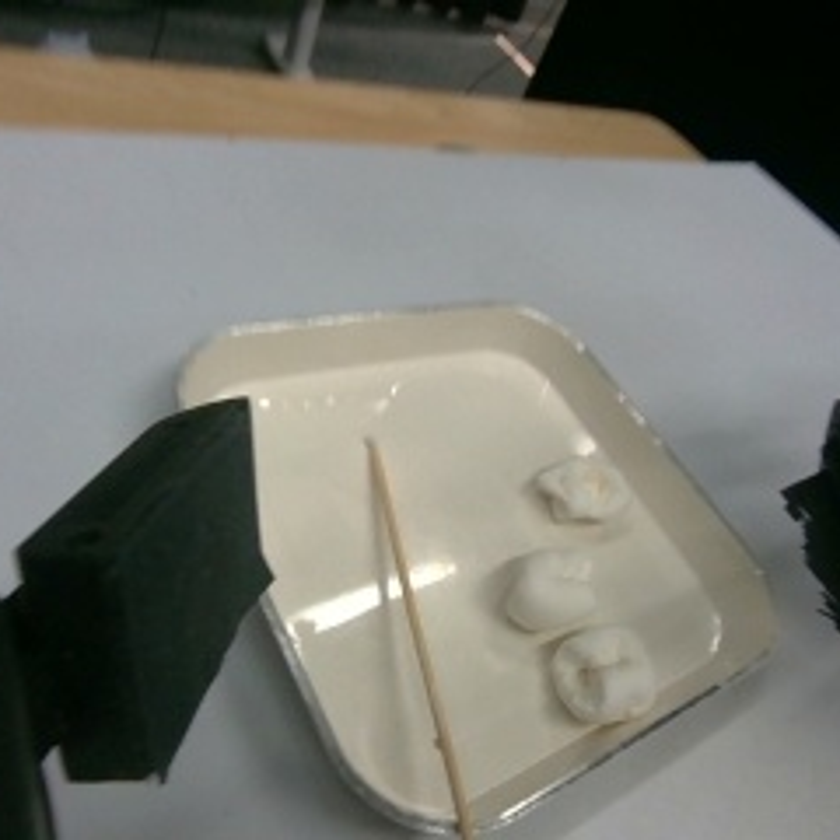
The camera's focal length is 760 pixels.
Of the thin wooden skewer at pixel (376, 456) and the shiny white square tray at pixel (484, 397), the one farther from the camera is the shiny white square tray.
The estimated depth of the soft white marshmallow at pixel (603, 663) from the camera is 0.200 m.
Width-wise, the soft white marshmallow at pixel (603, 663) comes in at 0.026 m.
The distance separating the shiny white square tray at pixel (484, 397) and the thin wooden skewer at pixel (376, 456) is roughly 0.055 m.
